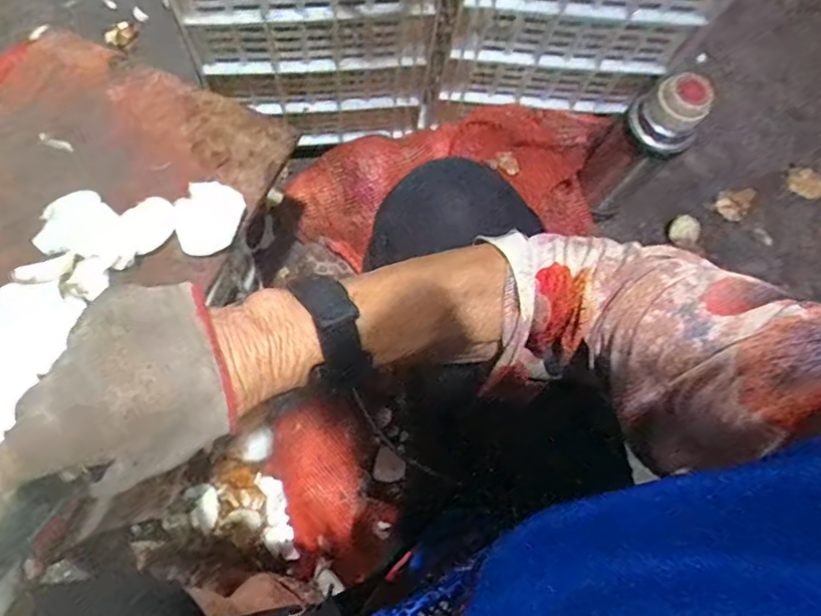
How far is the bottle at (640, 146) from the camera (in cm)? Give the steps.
Endpoints: (583, 194), (712, 81)
True size: about 22.9 cm
Size in pixels = sqrt((712 - 583)^2 + (194 - 81)^2) = 171 px
Focal length: about 560 px
Distance from the camera = focal length * true size / size in pixels = 560 * 22.9 / 171 = 75.0 cm
